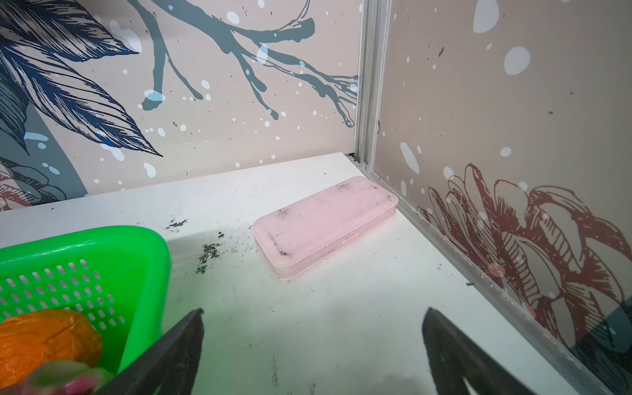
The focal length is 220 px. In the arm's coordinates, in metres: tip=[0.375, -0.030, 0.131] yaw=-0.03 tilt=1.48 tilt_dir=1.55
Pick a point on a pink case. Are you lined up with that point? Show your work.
Pink case: at (301, 233)
Where the gripper would land if lowered straight down: below the image
Offset right in the image ≈ -0.017 m
Offset up in the image ≈ 0.152 m
Image right, in the arm's axes = (cos(yaw), sin(yaw)) = (cos(-0.03), sin(-0.03)) = (1.000, -0.030)
Image up, in the arm's axes = (-sin(yaw), cos(yaw)) = (0.030, 1.000)
Move = offset right * image right + offset up * image up = -0.017 * (1.000, -0.030) + 0.152 * (0.030, 1.000) = (-0.012, 0.153) m
Target = tip + move = (0.375, -0.030) + (-0.012, 0.153) = (0.363, 0.123) m
Distance to move = sqrt((-0.012)^2 + 0.153^2) = 0.153 m
Lined up (within 0.02 m)? 0.153 >= 0.02, so no
